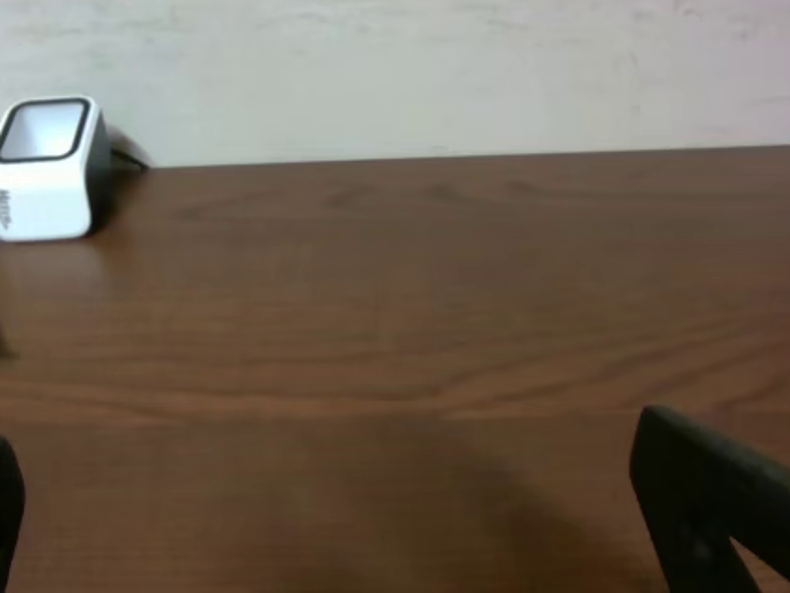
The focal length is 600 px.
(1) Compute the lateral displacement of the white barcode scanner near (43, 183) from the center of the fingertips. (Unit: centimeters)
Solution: 21.3 cm left
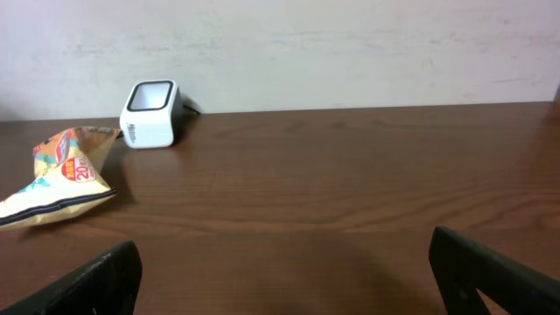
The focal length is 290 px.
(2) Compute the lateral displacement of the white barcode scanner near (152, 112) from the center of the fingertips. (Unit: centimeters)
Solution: 21.1 cm left
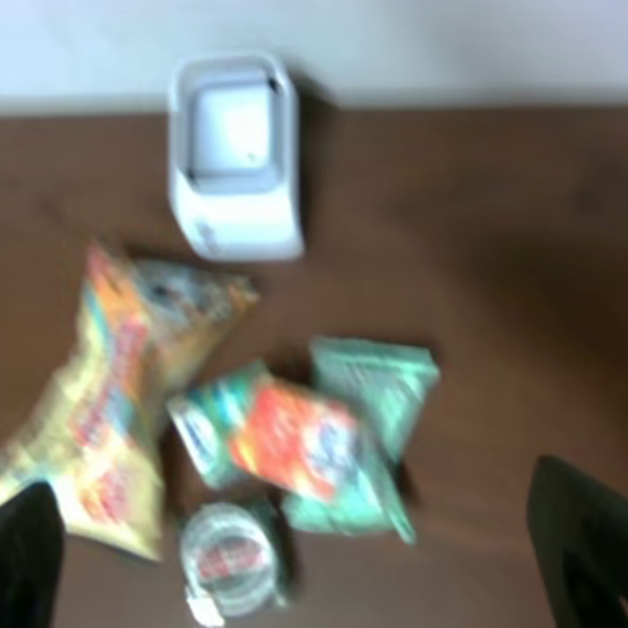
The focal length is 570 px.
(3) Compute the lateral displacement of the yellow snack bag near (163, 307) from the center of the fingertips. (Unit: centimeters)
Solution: 7.9 cm left
